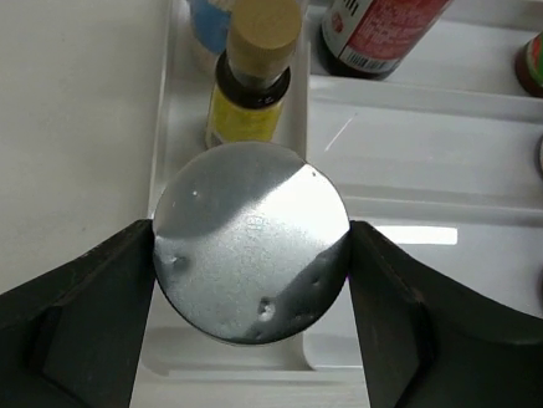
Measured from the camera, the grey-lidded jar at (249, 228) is 13 cm away.
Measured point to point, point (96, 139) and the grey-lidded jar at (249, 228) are 23 cm apart.
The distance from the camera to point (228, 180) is 13 cm.
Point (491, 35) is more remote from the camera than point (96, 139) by 6 cm.
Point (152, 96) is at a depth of 33 cm.
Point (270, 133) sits 27 cm from the camera.
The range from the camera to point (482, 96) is 34 cm.
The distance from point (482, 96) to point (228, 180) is 27 cm.
